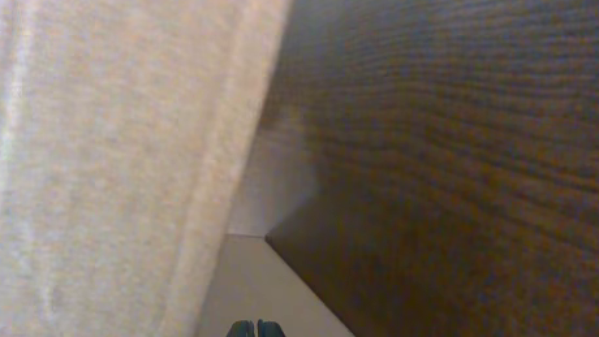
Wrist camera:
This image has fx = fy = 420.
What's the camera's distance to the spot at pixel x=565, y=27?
about 12.5 cm

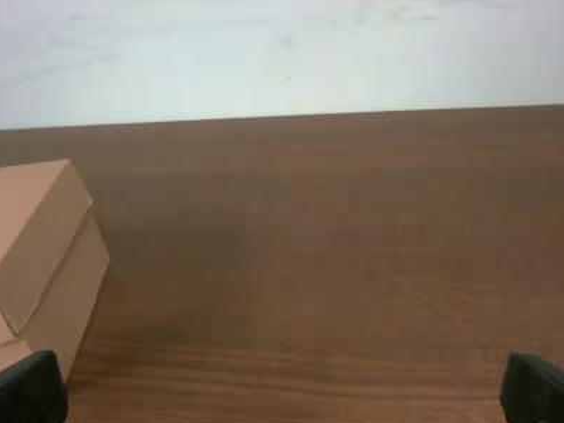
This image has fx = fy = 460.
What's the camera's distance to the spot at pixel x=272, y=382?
about 28.8 cm

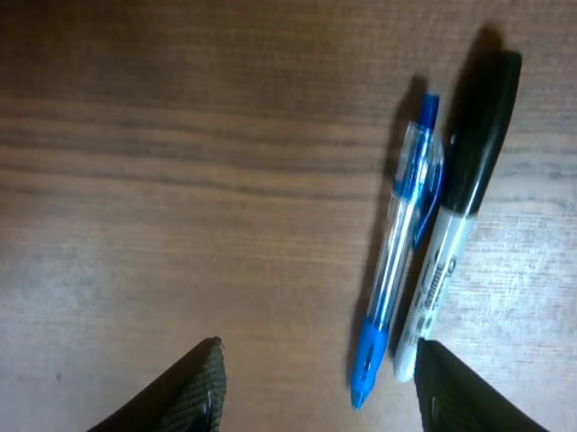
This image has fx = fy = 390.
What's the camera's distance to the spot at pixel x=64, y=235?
about 16.6 cm

